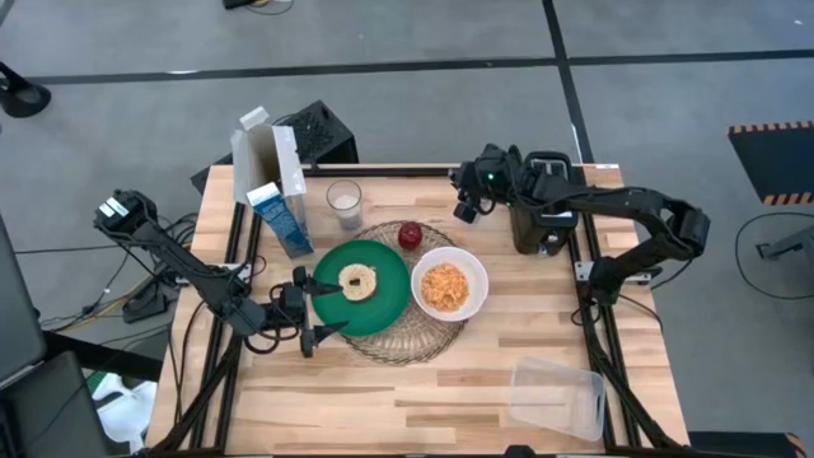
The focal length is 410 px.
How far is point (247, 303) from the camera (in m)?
0.73
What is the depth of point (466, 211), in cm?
90.7
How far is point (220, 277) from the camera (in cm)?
78.4
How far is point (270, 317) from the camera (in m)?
0.79
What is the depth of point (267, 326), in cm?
79.5
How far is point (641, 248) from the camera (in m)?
0.79
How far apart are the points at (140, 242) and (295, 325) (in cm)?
31.5
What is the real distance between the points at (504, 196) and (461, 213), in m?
0.11
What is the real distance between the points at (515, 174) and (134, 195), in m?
0.72
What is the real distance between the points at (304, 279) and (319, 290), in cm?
4.5
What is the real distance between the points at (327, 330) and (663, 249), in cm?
63.8
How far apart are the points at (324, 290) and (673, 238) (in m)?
0.66
